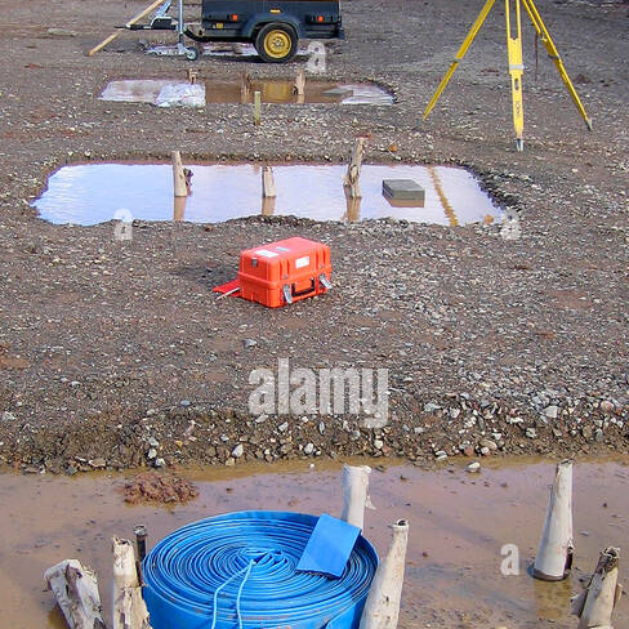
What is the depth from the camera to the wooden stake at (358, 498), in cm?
586.3
